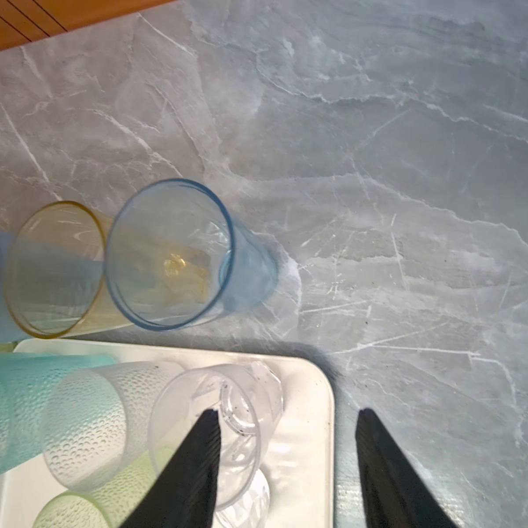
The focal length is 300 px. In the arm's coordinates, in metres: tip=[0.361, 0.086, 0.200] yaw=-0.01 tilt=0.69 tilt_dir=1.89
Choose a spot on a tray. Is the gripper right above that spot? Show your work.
Tray: pixel (298, 464)
Going straight down, the gripper lands at: (341, 351)
Offset right in the picture ≈ -0.041 m
Offset up in the picture ≈ -0.091 m
Picture right, in the arm's axes = (cos(yaw), sin(yaw)) = (cos(-0.01), sin(-0.01)) = (1.000, -0.010)
Picture up, in the arm's axes = (-sin(yaw), cos(yaw)) = (0.010, 1.000)
Move = offset right * picture right + offset up * picture up = -0.041 * (1.000, -0.010) + (-0.091) * (0.010, 1.000) = (-0.042, -0.091) m
Goal = tip + move = (0.361, 0.086) + (-0.042, -0.091) = (0.319, -0.005) m
Length of the move = sqrt((-0.042)^2 + (-0.091)^2) = 0.100 m
Lined up (within 0.02 m)? 0.100 >= 0.02, so no
